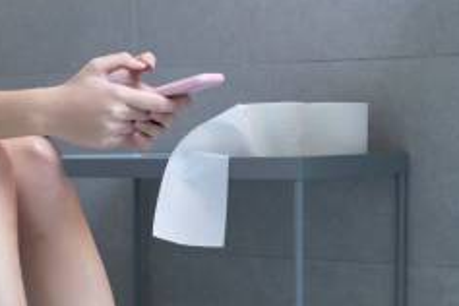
Input: Length of the toilet paper roll @ x=246, y=140 in m?
Output: 0.30 metres
Input: distance from camera to the toilet paper roll @ x=246, y=140 in m?
Output: 2.74 metres
